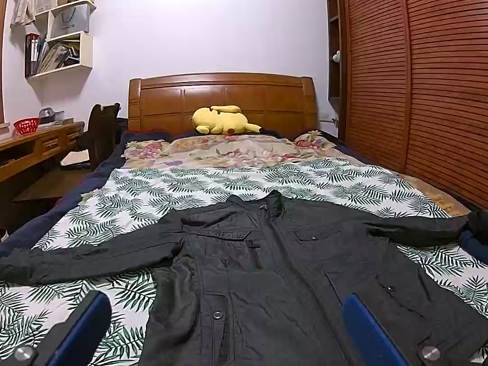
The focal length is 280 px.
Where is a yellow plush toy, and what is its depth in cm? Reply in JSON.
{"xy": [217, 118], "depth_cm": 182.7}
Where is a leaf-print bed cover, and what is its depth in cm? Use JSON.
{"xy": [9, 315], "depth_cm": 35.2}
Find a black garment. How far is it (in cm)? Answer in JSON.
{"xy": [249, 354], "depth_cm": 30.8}
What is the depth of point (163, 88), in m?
1.937
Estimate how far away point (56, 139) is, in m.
1.606
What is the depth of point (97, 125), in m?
1.329
